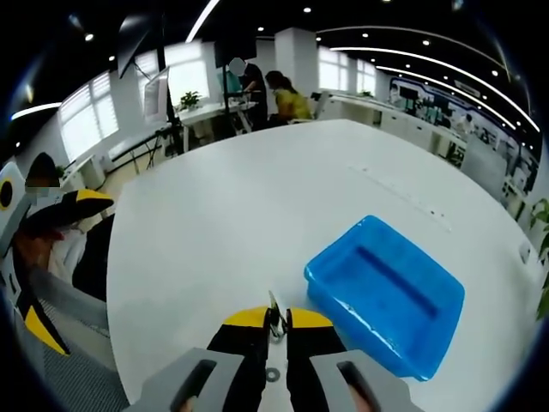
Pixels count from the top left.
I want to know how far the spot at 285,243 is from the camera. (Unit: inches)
9.9 inches
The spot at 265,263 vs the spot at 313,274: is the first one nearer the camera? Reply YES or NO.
NO
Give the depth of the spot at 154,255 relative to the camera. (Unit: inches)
9.3 inches
